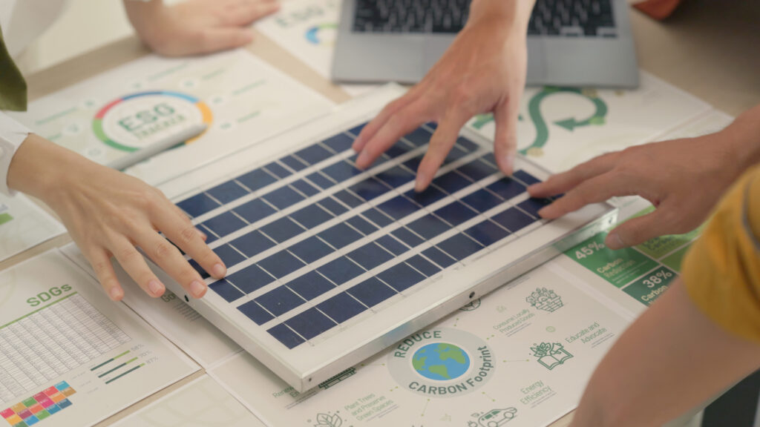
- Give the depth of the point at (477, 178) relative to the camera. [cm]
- 105.7 centimetres
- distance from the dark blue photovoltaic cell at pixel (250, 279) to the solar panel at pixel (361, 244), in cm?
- 9.3 centimetres
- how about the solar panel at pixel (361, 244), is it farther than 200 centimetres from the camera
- no
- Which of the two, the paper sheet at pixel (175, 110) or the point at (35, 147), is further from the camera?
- the paper sheet at pixel (175, 110)
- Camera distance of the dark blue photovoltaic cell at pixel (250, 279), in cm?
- 94.8 centimetres
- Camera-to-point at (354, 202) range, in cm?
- 102.3 centimetres
